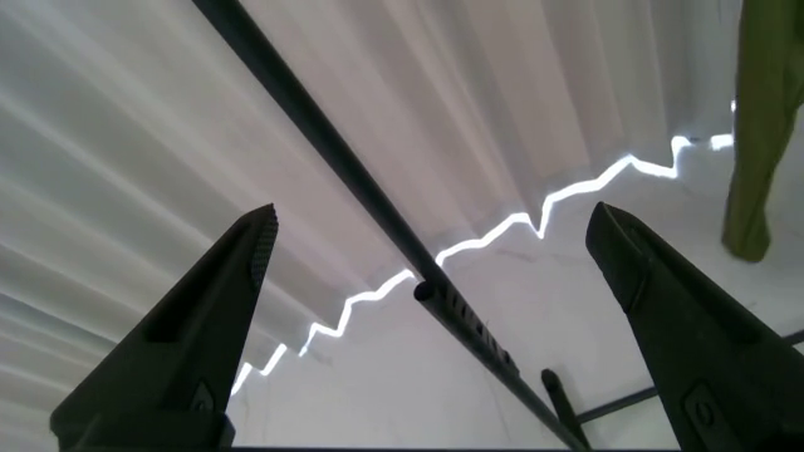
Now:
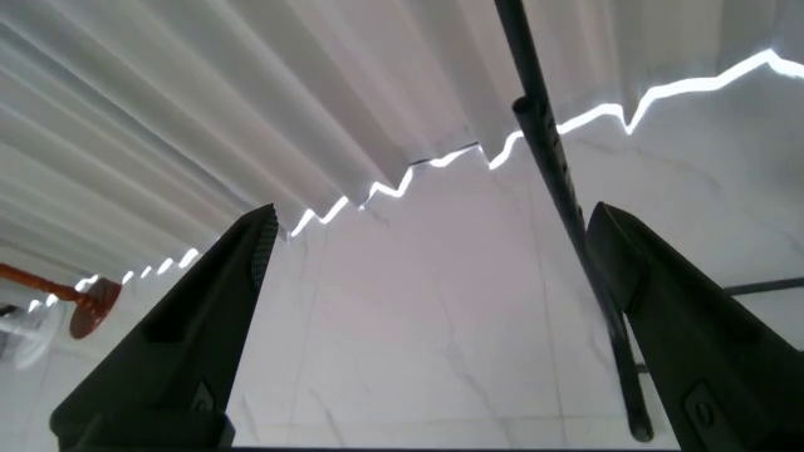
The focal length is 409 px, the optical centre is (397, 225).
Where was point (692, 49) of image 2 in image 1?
[571, 161]
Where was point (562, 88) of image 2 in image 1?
[473, 208]
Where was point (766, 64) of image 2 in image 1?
[631, 165]
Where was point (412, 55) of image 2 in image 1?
[327, 204]
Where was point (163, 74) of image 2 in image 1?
[69, 261]
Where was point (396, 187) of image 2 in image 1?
[335, 327]
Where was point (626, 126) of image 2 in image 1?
[536, 231]
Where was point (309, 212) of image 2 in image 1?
[247, 366]
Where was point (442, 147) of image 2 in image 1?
[375, 280]
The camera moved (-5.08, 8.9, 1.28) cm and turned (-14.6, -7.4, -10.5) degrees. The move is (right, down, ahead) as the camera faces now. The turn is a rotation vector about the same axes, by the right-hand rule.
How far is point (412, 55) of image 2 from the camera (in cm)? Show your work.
Match in image 1: (327, 204)
Lens distortion: small
Without the rotation = (327, 204) rotated by (14.6, 7.4, 10.5) degrees = (393, 89)
Shift in y = 89 − 55 = 34 px
Pixels from centre = 89 − 225 = -136 px
Depth = (focal length × move down − pixels from centre × move ahead) ÷ shift = (409 × 8.9 − (-136) × 1.28) ÷ 34 = (3640.1 − (-174.08)) ÷ 34 = 3814.18 ÷ 34 = 112.2 cm
